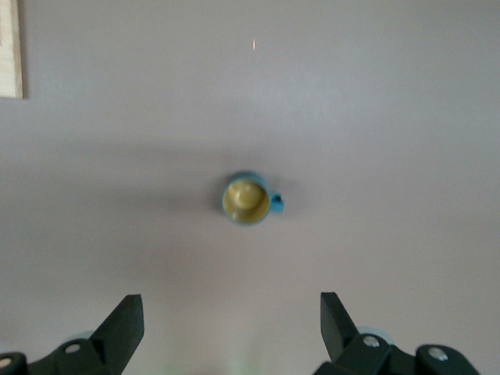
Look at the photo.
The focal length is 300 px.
**Question:** Tell me how wide the cup @ [248, 199] is.
**Answer:** roughly 9.2 cm

**Question:** From the camera, how far is the cup @ [248, 199]?
**Answer:** roughly 58.5 cm

